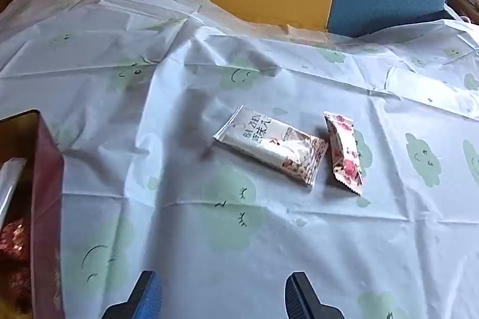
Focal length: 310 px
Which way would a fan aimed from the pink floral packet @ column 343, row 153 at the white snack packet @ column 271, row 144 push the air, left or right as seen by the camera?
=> left
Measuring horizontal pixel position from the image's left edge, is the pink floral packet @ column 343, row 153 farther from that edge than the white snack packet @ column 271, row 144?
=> yes
